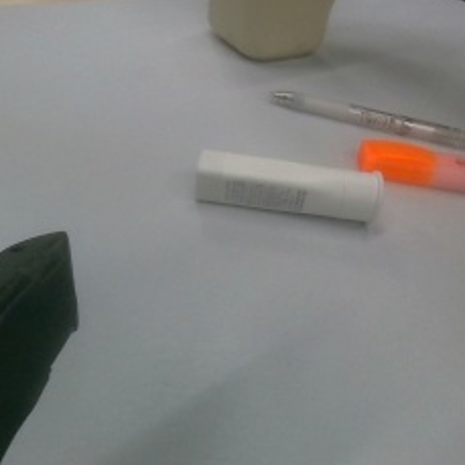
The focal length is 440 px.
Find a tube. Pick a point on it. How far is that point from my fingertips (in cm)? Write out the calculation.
Where the fingertips would meet: pixel (269, 250), depth ≈ 11.4 cm
Tube: pixel (289, 187), depth ≈ 21.0 cm
Ahead = object depth - fingertip depth = 21.0 - 11.4 = 9.6 cm
Right of the fingertips ≈ 1.8 cm
Down from the fingertips ≈ -2.4 cm
Straight-line distance = √(ahead² + right² + down²) = √(9.6² + 1.8² + (-2.4)²) = 10.1 cm
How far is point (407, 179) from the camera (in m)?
0.253
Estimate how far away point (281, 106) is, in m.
0.302
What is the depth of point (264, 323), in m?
0.173
